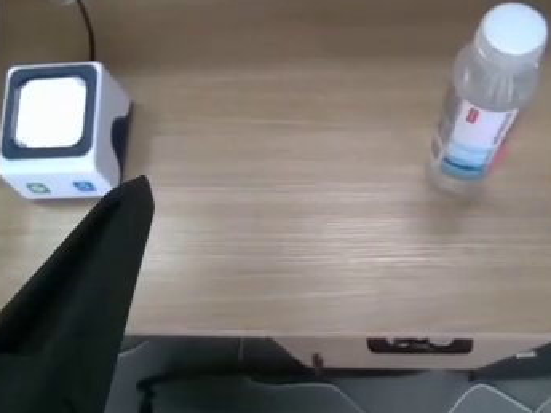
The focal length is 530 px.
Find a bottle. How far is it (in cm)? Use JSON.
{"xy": [494, 85], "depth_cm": 32.3}
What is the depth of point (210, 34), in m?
0.571
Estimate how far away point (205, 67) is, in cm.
55.5
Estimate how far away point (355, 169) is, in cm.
49.8
